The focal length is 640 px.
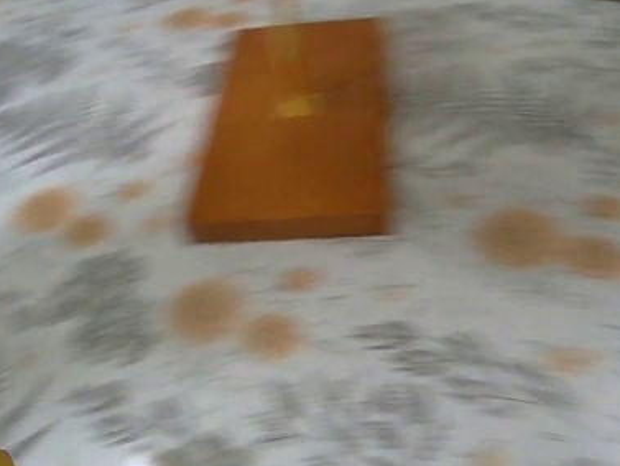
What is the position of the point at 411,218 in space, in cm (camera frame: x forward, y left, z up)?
(36.6, -5.8, 0.8)

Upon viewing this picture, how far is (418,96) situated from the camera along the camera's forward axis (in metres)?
0.445

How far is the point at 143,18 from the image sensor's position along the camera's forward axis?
1.905ft

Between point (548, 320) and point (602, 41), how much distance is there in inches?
10.17

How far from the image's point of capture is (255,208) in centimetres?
36.6

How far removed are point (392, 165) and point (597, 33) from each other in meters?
0.207

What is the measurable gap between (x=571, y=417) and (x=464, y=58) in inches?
11.29

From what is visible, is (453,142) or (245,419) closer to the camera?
(245,419)

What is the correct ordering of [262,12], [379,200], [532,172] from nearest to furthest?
1. [379,200]
2. [532,172]
3. [262,12]

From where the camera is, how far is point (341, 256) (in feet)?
1.165

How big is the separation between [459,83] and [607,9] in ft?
0.492

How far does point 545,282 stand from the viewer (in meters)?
0.323

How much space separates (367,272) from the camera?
0.344 metres

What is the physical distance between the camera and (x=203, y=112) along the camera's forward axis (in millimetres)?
466

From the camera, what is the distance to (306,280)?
346 millimetres

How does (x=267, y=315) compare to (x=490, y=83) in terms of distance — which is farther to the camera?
(x=490, y=83)

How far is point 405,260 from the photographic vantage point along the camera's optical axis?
0.346 metres

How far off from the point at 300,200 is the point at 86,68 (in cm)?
27.1

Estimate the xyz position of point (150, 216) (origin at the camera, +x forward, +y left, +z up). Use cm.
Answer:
(39.8, 9.8, 1.0)

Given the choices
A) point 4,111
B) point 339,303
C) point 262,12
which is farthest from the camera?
point 262,12

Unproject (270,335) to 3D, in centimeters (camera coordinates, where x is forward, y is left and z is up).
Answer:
(32.6, 2.0, -5.1)

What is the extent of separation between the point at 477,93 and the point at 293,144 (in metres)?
0.138

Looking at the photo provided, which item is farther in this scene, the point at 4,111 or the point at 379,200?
the point at 4,111
